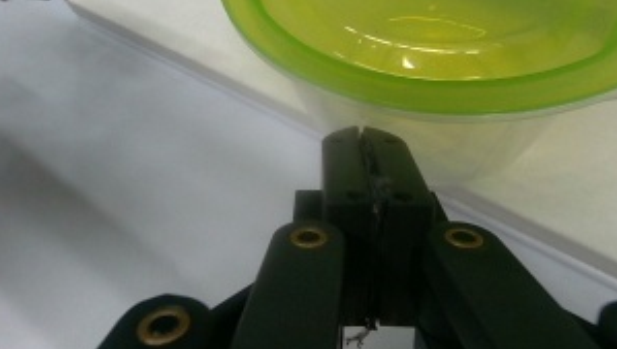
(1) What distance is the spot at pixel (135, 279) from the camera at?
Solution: 15.4 cm.
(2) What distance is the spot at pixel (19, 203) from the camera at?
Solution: 17.6 cm.
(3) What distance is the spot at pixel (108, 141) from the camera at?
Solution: 18.5 cm.
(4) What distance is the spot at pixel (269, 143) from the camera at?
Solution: 17.3 cm.
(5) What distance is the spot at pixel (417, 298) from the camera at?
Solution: 8.1 cm.
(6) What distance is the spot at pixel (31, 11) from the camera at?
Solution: 23.8 cm.
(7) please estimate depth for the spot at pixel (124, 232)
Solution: Close to 16.3 cm.
